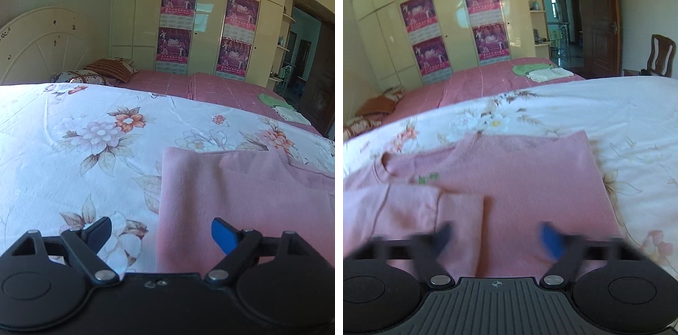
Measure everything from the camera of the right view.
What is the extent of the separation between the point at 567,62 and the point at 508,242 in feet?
13.46

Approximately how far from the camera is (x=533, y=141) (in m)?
0.28

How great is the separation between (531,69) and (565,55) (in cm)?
300.4

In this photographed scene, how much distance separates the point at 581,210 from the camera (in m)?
0.18

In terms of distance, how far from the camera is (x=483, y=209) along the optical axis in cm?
20.3

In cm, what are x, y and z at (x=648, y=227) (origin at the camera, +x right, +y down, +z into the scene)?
(14.8, 6.1, 15.8)

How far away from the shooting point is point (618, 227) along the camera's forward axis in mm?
161

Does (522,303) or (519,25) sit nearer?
(522,303)

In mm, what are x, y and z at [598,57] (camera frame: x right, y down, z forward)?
(1434, -1773, 2496)

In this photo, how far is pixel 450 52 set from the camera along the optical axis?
1.97 metres

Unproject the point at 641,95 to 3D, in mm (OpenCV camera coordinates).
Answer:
(311, -173, 356)

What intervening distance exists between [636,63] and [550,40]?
4.268 feet

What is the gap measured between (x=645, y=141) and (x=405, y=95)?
2.06 meters

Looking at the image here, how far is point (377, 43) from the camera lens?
62.01 inches

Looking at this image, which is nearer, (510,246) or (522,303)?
(522,303)

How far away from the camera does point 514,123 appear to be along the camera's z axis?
1.080 feet

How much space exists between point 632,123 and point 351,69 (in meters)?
2.35

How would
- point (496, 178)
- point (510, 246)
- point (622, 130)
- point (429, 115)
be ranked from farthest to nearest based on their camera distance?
1. point (429, 115)
2. point (622, 130)
3. point (496, 178)
4. point (510, 246)

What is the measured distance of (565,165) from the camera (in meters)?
0.23

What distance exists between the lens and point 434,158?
284mm

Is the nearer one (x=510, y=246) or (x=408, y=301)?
(x=408, y=301)

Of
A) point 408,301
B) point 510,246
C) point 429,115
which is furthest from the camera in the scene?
point 429,115

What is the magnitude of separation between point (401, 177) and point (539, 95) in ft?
1.03
